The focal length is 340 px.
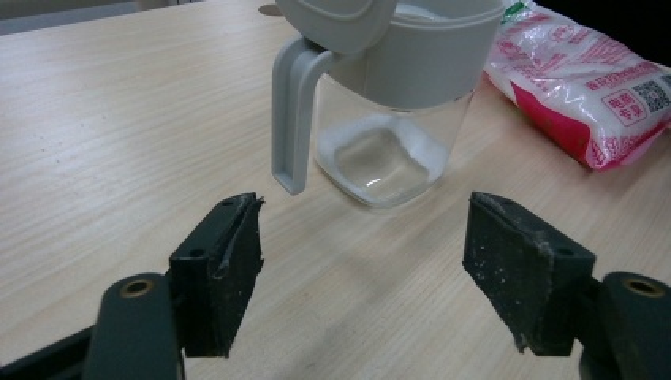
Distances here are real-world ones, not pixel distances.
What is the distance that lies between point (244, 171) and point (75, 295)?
105 millimetres

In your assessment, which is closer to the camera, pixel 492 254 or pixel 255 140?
pixel 492 254

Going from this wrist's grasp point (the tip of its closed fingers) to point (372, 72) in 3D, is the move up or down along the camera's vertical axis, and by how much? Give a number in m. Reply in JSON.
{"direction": "up", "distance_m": 0.058}

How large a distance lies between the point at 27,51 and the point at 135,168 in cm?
21.8

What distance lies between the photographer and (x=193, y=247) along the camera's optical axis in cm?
7.0

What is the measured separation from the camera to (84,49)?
323 mm

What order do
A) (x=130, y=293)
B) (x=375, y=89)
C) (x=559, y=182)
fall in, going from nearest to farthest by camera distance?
(x=130, y=293) → (x=375, y=89) → (x=559, y=182)

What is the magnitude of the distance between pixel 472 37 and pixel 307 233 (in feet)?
0.395

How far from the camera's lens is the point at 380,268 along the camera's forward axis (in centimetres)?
17.3

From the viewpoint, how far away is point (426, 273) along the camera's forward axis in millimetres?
173

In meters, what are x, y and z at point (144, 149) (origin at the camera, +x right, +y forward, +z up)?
(-0.126, 0.225, 0.027)

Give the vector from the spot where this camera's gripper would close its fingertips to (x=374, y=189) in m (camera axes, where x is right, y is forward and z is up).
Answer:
(0.014, 0.099, 0.008)

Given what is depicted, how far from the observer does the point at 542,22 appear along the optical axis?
330 mm

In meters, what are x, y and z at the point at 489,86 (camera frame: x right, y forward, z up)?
(0.146, 0.324, 0.098)

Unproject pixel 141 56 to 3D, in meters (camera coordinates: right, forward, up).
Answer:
(-0.183, 0.322, 0.127)

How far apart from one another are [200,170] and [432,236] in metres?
0.146

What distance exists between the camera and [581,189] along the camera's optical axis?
0.744ft

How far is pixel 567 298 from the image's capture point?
0.067 m

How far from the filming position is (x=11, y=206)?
0.604ft

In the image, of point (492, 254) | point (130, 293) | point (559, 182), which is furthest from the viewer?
point (559, 182)

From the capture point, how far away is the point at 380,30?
0.116m

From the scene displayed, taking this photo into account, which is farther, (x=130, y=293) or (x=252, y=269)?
(x=252, y=269)

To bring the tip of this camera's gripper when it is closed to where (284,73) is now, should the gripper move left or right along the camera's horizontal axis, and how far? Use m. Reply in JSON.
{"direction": "left", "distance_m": 0.031}

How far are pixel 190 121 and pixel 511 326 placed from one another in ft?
0.791

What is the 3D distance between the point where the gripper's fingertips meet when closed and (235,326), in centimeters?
5.4

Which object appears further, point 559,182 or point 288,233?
point 559,182

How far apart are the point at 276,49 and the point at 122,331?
34.0 centimetres
